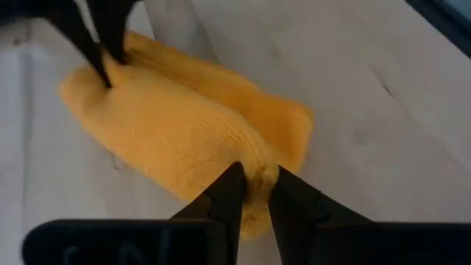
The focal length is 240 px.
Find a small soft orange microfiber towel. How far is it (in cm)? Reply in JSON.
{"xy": [185, 120], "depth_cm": 12.4}
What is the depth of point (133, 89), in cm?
15.0
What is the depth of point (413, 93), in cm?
14.3
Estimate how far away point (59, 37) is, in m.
0.23
